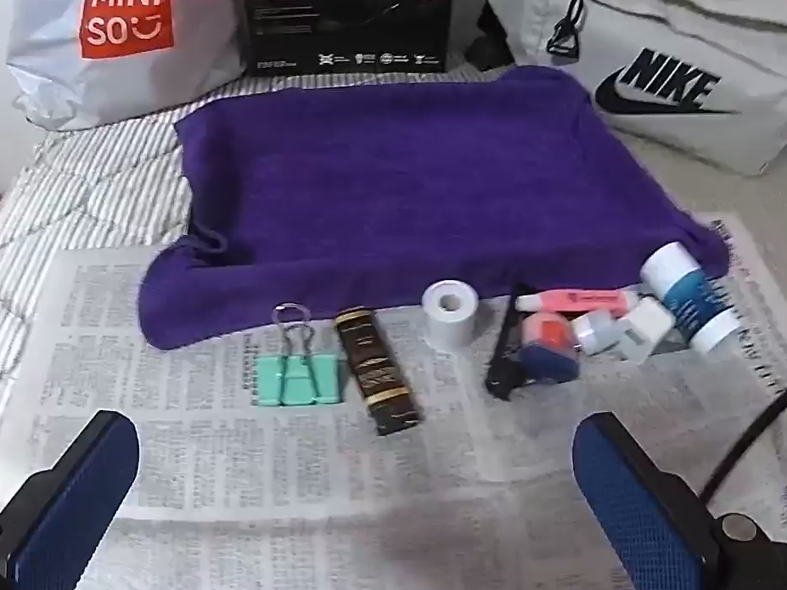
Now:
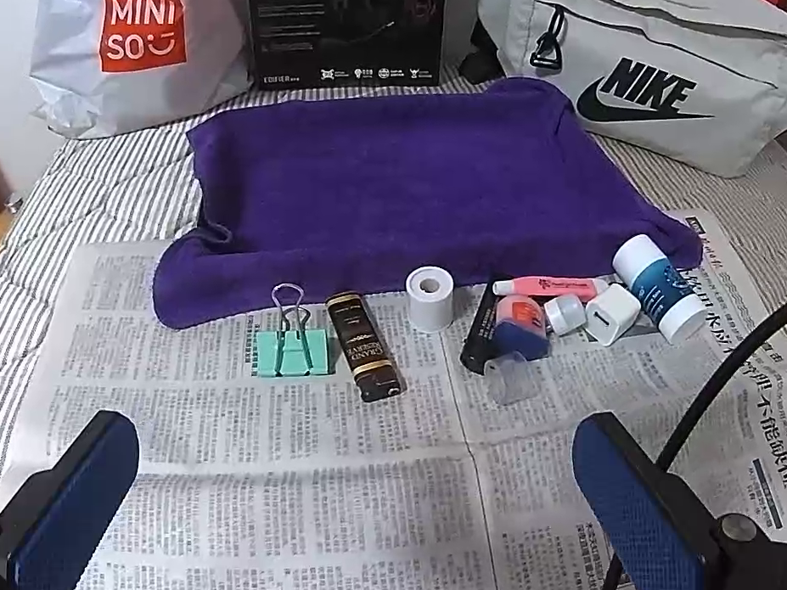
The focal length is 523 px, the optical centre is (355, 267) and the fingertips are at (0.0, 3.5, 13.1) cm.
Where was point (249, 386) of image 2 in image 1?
[249, 417]
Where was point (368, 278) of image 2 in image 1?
[379, 292]
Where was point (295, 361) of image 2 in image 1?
[300, 389]
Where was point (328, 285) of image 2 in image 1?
[335, 300]
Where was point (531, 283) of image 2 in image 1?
[559, 298]
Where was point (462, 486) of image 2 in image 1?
[492, 532]
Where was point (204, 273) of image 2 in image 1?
[196, 288]
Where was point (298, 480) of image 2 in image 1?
[309, 530]
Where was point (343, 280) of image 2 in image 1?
[351, 294]
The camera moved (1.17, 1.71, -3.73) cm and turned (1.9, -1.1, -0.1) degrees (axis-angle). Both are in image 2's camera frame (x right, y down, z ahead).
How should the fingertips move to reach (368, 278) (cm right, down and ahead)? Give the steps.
In image 1: (379, 292)
Lens distortion: small
Without the rotation = (379, 292) rotated by (-1.9, 1.1, 0.1) degrees = (389, 310)
Parallax in y = 310 - 278 = 32 px
Pixels from centre = 310 - 267 = 43 px
Depth = (focal length * move down - pixels from centre * move ahead) / parallax = (523 * 1.71 - 43 * (-3.73)) / 32 = (894.33 - (-160.39)) / 32 = 1054.72 / 32 = 33.0 cm
Right of the camera = (x - centre x) * depth / focal length = (368 - 355) * 33.0 / 523 = 0.8 cm
Down from the camera = (y - centre y) * depth / focal length = (278 - 267) * 33.0 / 523 = 0.7 cm
Offset = (right, down, depth) - fingertips = (0.8, 0.7, 33.0) - (0.0, 3.5, 13.1) = (0.8, -2.8, 19.9) cm
Between the fingers? no
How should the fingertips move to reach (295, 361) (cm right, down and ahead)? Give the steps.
In image 1: (300, 389)
Lens distortion: small
Without the rotation = (300, 389) rotated by (-1.9, 1.1, 0.1) degrees = (309, 407)
Parallax in y = 407 - 361 = 46 px
Pixels from centre = 407 - 267 = 140 px
Depth = (focal length * move down - pixels from centre * move ahead) / parallax = (523 * 1.71 - 140 * (-3.73)) / 46 = (894.33 - (-522.2)) / 46 = 1416.53 / 46 = 30.8 cm
Right of the camera = (x - centre x) * depth / focal length = (295 - 355) * 30.8 / 523 = -3.5 cm
Down from the camera = (y - centre y) * depth / focal length = (361 - 267) * 30.8 / 523 = 5.5 cm
Offset = (right, down, depth) - fingertips = (-3.5, 5.5, 30.8) - (0.0, 3.5, 13.1) = (-3.5, 2.0, 17.7) cm
Between the fingers? no
